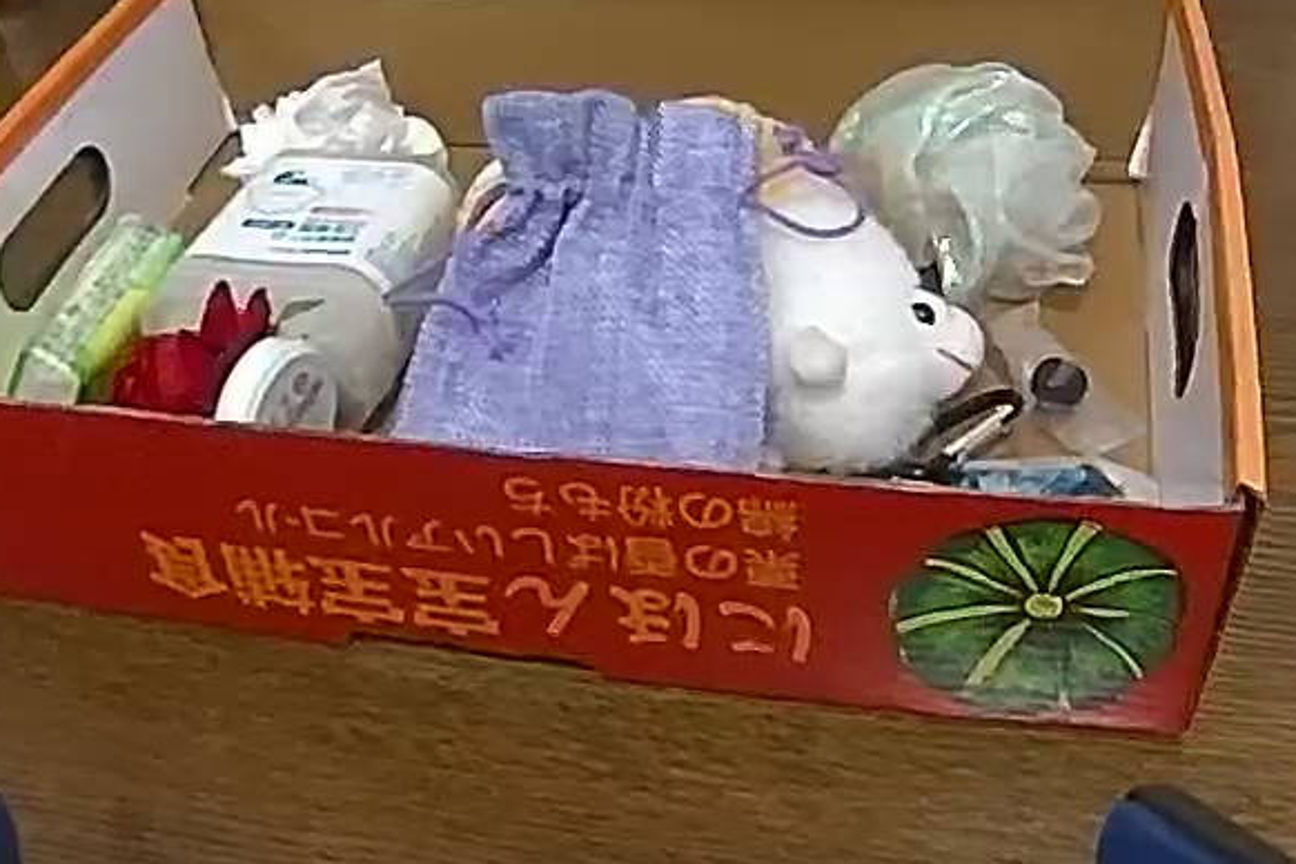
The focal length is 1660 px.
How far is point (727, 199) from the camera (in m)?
0.398
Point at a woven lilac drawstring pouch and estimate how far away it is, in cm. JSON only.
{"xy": [602, 312], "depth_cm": 38.6}
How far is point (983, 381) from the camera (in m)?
0.426
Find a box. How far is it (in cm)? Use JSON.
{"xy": [874, 593], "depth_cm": 32.5}
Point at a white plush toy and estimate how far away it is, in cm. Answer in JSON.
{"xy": [874, 352], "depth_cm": 38.6}
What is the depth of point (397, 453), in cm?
33.0
